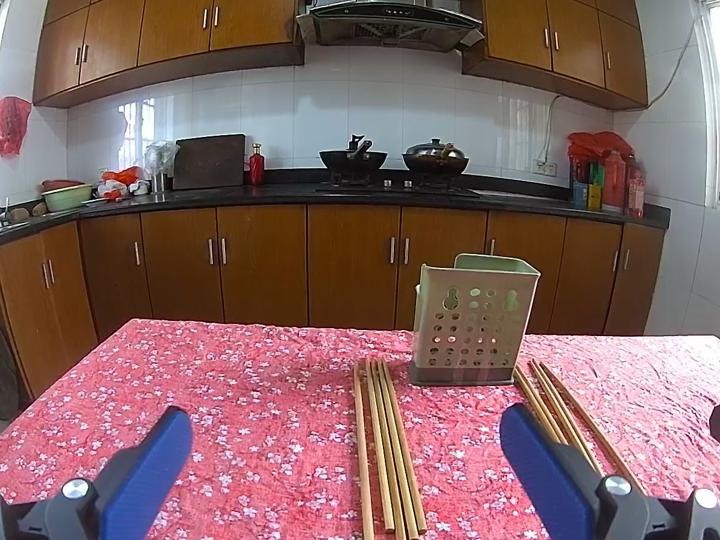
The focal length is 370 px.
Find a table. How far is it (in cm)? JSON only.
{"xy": [242, 372], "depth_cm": 43.6}
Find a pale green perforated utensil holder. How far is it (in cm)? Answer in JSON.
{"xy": [474, 321], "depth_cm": 38.9}
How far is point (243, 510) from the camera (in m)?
0.245
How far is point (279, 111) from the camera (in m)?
1.798
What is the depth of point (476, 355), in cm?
40.6
